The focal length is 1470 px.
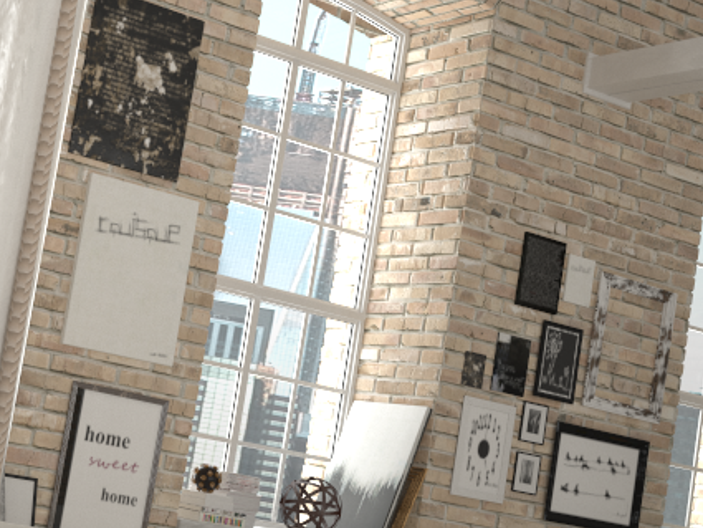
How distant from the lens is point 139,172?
6.73m

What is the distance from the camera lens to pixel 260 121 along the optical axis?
802 cm

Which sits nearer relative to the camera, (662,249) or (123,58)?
(123,58)

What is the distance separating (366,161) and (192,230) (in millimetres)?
1829

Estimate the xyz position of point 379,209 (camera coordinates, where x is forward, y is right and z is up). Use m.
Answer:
(8.45, 0.14, 0.30)

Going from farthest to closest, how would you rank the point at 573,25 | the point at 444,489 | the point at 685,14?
1. the point at 685,14
2. the point at 573,25
3. the point at 444,489

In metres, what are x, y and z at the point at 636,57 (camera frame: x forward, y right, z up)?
(8.30, 1.45, 1.09)

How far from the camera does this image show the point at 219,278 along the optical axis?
7.77 meters

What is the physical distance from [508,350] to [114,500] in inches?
97.1

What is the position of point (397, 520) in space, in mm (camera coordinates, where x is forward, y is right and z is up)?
(7665, 222, -1296)

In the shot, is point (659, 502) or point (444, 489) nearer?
point (444, 489)

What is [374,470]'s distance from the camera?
7828 millimetres

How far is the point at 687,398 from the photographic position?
9.98 m

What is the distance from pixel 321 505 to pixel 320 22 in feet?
8.80

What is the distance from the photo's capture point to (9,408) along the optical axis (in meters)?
1.13

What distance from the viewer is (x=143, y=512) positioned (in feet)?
21.9

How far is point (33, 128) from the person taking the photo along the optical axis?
3.79 feet

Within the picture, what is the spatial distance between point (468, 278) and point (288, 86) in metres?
1.40

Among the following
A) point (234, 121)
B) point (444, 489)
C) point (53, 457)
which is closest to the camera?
point (53, 457)

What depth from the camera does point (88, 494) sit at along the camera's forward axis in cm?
651

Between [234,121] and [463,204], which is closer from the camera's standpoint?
[234,121]

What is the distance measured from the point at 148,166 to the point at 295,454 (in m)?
2.10

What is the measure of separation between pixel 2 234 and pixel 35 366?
5372mm
